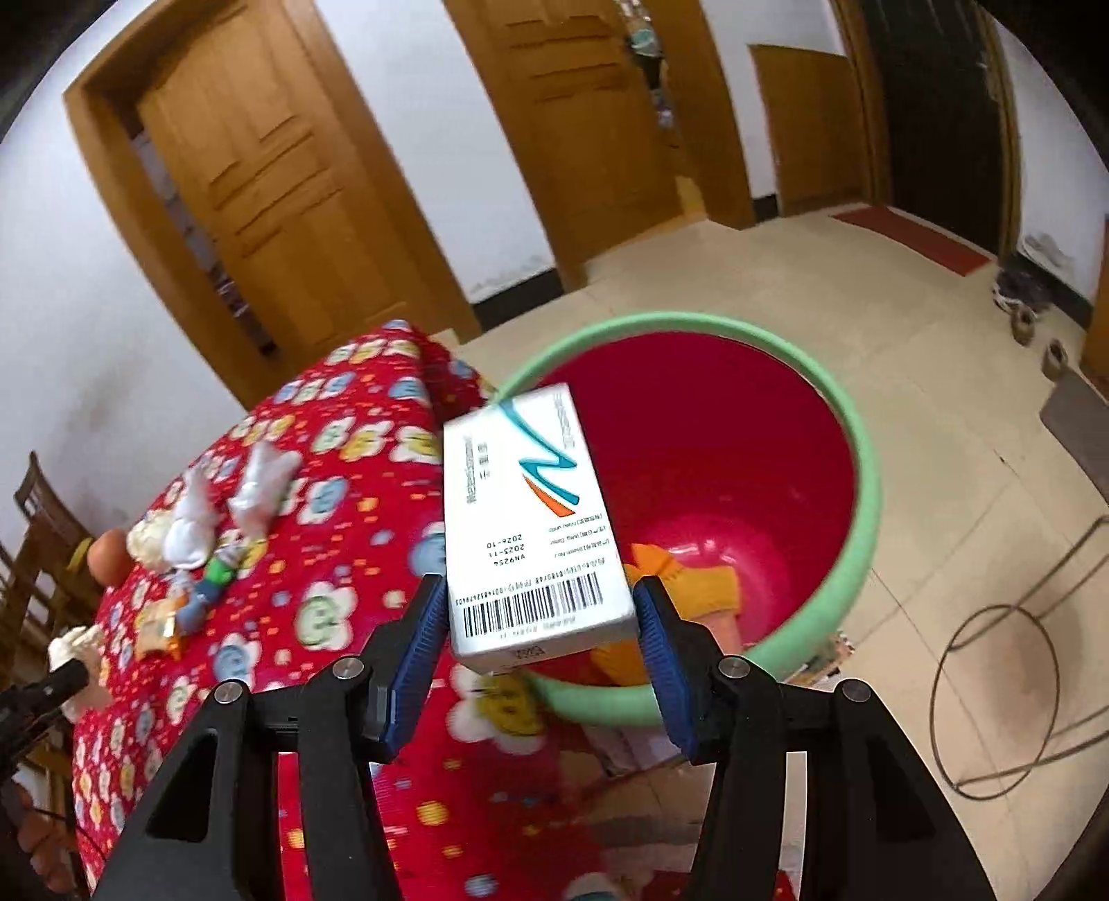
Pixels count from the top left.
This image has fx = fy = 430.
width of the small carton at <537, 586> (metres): 0.047
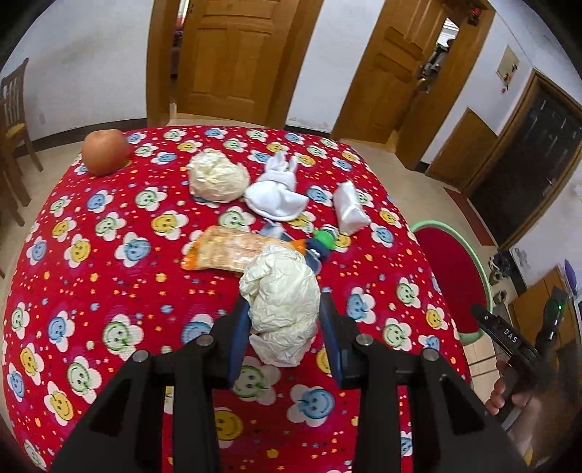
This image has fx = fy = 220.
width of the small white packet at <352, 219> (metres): 0.032
